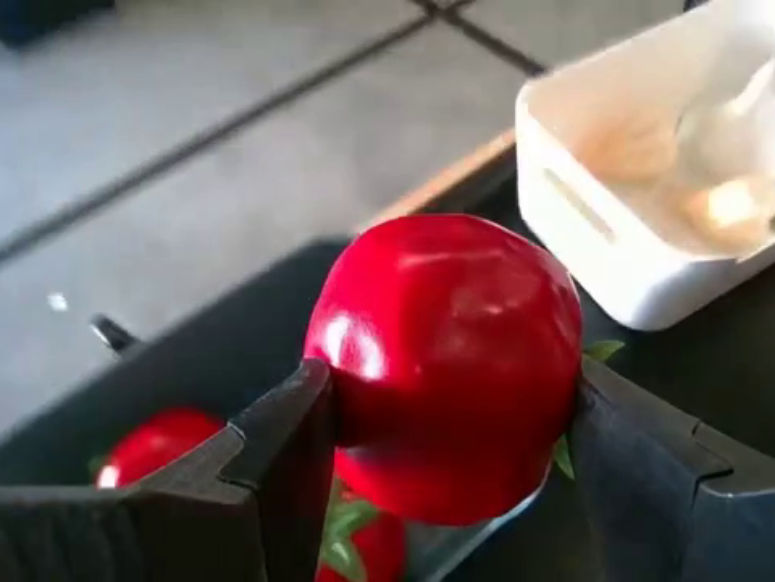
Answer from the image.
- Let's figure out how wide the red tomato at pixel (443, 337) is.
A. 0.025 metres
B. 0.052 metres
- B
